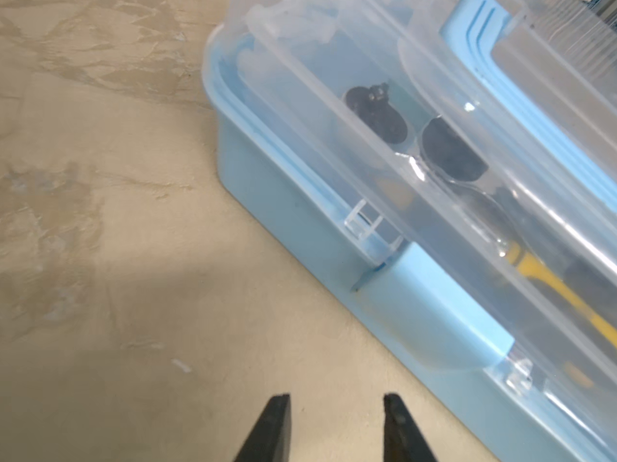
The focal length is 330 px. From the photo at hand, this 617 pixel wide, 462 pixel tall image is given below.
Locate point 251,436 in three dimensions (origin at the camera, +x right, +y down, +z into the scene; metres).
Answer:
(-0.013, 0.045, 0.078)

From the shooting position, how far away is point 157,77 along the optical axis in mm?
217

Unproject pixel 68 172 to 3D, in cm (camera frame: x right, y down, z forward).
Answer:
(-12.2, -2.8, 17.9)

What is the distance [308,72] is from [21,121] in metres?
0.16

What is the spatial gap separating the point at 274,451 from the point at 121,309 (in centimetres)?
11.7

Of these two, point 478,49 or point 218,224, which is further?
point 218,224

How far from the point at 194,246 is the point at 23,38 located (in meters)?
0.15

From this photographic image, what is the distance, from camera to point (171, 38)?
0.23 meters

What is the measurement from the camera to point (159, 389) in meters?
0.15

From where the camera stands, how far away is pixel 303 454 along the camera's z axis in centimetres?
15.5

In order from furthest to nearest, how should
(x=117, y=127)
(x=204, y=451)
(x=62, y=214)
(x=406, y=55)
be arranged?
(x=117, y=127) > (x=62, y=214) > (x=204, y=451) > (x=406, y=55)

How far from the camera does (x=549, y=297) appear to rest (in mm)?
111

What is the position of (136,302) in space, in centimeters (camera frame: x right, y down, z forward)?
(-8.1, 3.2, 16.3)

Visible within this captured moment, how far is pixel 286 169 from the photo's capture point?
12.9 centimetres

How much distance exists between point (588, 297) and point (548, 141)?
5.2 centimetres

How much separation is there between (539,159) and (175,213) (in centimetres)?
16.9

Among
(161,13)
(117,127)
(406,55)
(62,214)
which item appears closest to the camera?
(406,55)

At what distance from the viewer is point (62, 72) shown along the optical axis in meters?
0.20

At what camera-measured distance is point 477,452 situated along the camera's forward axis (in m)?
0.18

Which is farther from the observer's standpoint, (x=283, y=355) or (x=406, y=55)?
(x=283, y=355)

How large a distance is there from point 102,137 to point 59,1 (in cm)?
10.3

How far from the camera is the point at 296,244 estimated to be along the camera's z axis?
6.98 inches
